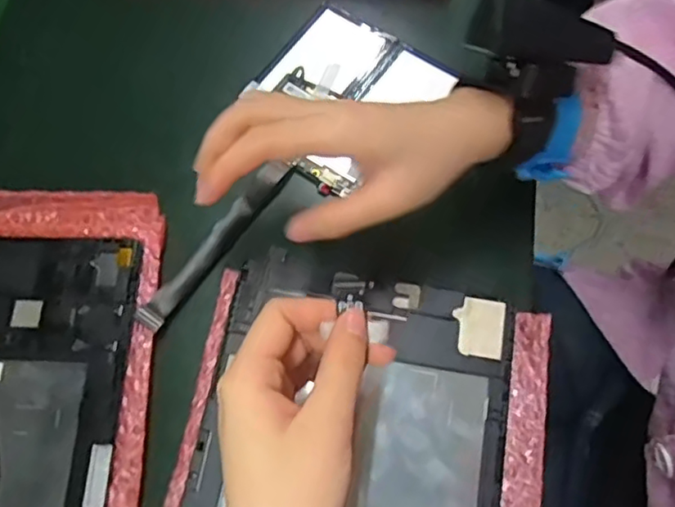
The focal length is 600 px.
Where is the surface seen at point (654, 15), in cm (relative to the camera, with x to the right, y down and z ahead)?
(18.1, -13.5, 34.3)

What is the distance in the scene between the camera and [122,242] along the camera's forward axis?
36.4 cm

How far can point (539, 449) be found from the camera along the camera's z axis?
31.7 centimetres

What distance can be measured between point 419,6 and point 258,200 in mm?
198

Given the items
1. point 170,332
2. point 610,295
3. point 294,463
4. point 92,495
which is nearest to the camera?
point 294,463

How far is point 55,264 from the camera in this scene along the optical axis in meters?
0.357

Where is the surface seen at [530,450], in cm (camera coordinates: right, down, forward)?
(10.3, 10.5, 31.8)

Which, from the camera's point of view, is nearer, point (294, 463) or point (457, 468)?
point (294, 463)

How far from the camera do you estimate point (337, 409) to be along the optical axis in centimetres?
23.8

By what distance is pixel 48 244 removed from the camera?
36.1 cm

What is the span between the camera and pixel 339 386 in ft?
0.792

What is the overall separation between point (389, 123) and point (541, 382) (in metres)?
0.166

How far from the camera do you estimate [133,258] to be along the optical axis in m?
0.360

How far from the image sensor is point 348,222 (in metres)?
0.301

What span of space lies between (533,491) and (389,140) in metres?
0.196

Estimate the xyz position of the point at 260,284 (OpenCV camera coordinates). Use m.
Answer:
(-0.045, 0.018, 0.355)

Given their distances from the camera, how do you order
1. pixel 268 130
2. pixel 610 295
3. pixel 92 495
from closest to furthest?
pixel 268 130 < pixel 92 495 < pixel 610 295

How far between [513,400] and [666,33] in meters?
0.227

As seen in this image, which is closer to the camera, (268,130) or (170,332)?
(268,130)

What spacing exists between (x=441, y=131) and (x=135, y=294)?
19.5 cm

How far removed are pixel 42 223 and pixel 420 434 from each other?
0.254 metres

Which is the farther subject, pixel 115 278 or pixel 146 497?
pixel 115 278

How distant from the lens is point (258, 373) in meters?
0.241
